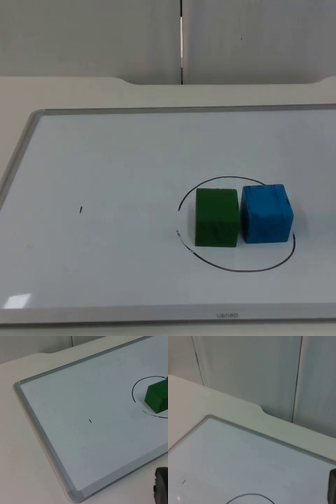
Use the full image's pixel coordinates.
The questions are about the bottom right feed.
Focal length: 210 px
Question: How far into the scene is the spot at pixel (195,420), counting from the camera (centimeters)?
Answer: Around 70.6 centimeters.

Question: At what distance from the camera does the circle at (251,495) appear (centimeters)?
Answer: It's roughly 49.8 centimeters from the lens.

Question: Need depth of the spot at pixel (287,353) from the camera. Give it in centimeters.
Answer: The spot at pixel (287,353) sits about 57.4 centimeters away.

Question: The spot at pixel (232,349) — depth (centimeters)?
Answer: It's 66.6 centimeters away.

Question: Which is the far one, the spot at pixel (334,410) or the spot at pixel (172,370)?
Answer: The spot at pixel (172,370) is further away.

